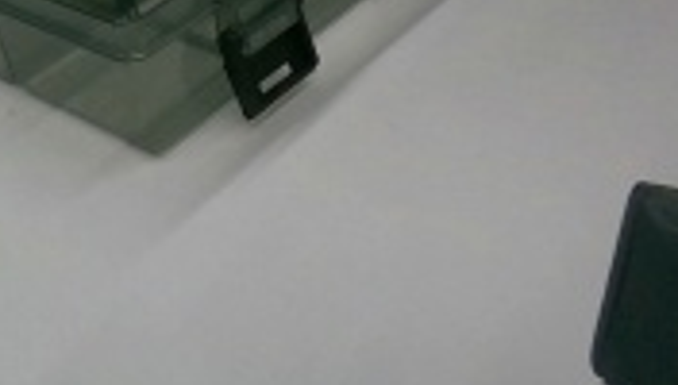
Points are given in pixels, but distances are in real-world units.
Question: What's the length of the vector from pixel column 78, row 229 to pixel column 48, row 213? Tell me briefly.
Answer: Roughly 1.1 centimeters.

Question: depth of pixel column 344, row 21 relative to pixel column 229, row 148, how much more
Answer in a sentence.
Answer: It's 4.4 centimeters deeper.

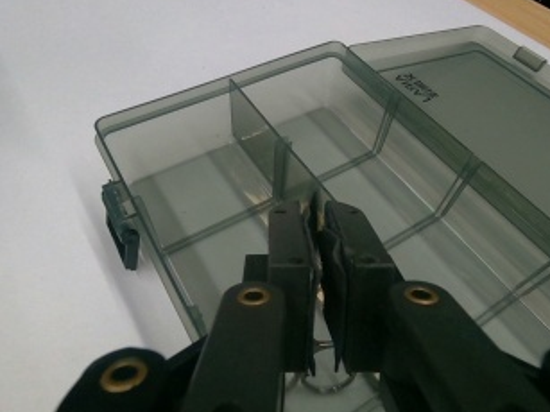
Question: What's the length of the vector from pixel column 169, row 68 to pixel column 432, row 296? Tell me briefly.
Answer: Roughly 23.3 centimeters.

Question: depth of pixel column 239, row 60 relative to pixel column 240, row 273, how much more
Answer in a sentence.
Answer: It's 9.1 centimeters deeper.

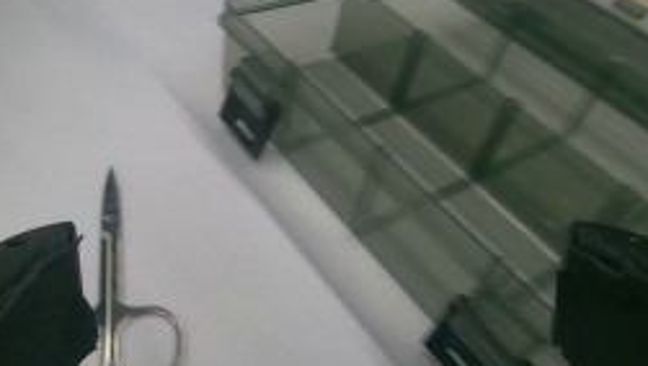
Question: What's the length of the vector from pixel column 626, row 328 to pixel column 169, row 186? Tell me briefly.
Answer: Roughly 15.6 centimeters.

Question: depth of pixel column 254, row 6 relative to pixel column 47, row 264, how much more
Answer in a sentence.
Answer: It's 15.5 centimeters deeper.

